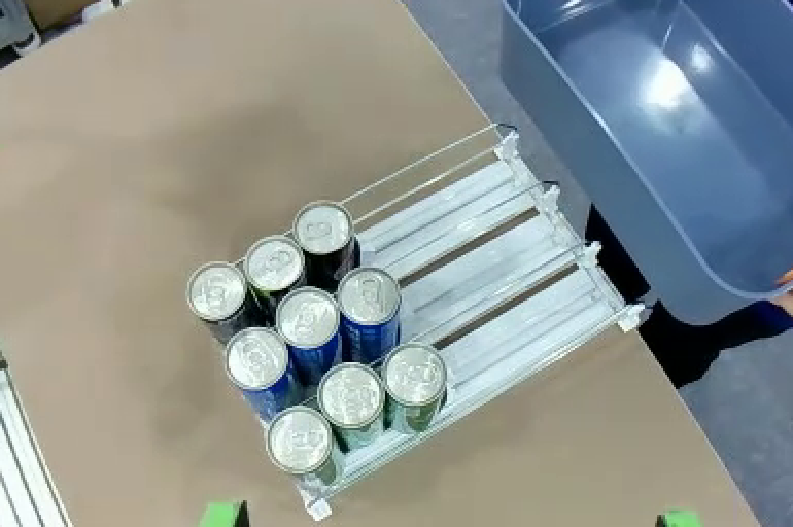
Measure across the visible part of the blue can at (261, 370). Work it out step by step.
Physical span ≈ 4.7 cm
Opposite edges: (238, 386), (288, 354)
Span in pixels = √((288 - 238)² + (386 - 354)²) = 59 px
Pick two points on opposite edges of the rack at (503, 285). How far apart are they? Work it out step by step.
Physical span ≈ 25.9 cm
Opposite edges: (345, 199), (474, 408)
Span in pixels = √((474 - 345)² + (408 - 199)²) = 246 px
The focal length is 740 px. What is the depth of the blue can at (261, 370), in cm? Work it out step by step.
Depth = focal length · physical span / span in pixels = 740 · 4.7 / 59 = 58.9 cm
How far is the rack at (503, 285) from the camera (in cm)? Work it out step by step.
Depth = focal length · physical span / span in pixels = 740 · 25.9 / 246 = 77.9 cm
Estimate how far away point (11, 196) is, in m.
0.76
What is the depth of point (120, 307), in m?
0.73
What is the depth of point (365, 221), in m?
0.77
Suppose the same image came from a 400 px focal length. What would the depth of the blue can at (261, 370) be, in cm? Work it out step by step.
Depth = focal length · physical span / span in pixels = 400 · 4.7 / 59 = 31.9 cm
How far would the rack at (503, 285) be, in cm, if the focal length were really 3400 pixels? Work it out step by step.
Depth = focal length · physical span / span in pixels = 3400 · 25.9 / 246 = 358.0 cm
